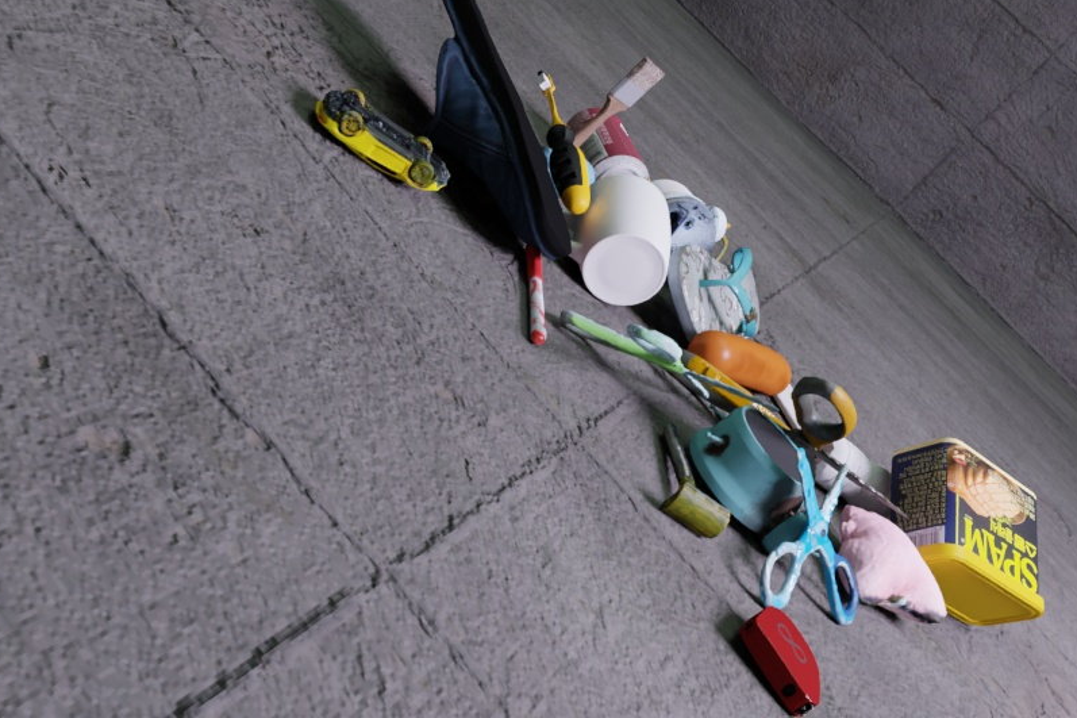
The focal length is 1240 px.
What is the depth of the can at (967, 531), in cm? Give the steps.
Edges: (964, 442), (964, 623)
Real size across the view ≈ 14.8 cm
Size in the image = 623 − 442 = 181 px
Depth = focal length × real size ÷ size in the image = 1240 × 14.8 ÷ 181 = 101.4 cm
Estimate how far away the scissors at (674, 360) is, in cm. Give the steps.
Edges: (564, 311), (771, 411)
Real size across the view ≈ 16.2 cm
Size in the image = √((771 − 564)² + (411 − 311)²) = 230 px
Depth = focal length × real size ÷ size in the image = 1240 × 16.2 ÷ 230 = 87.3 cm
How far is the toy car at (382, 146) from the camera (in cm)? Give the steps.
Edges: (321, 97), (445, 185)
Real size across the view ≈ 10.7 cm
Size in the image = √((445 − 321)² + (185 − 97)²) = 152 px
Depth = focal length × real size ÷ size in the image = 1240 × 10.7 ÷ 152 = 87.3 cm
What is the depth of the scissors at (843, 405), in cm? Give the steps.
Edges: (679, 374), (904, 517)
Real size across the view ≈ 20.0 cm
Size in the image = √((904 − 679)² + (517 − 374)²) = 267 px
Depth = focal length × real size ÷ size in the image = 1240 × 20.0 ÷ 267 = 92.9 cm
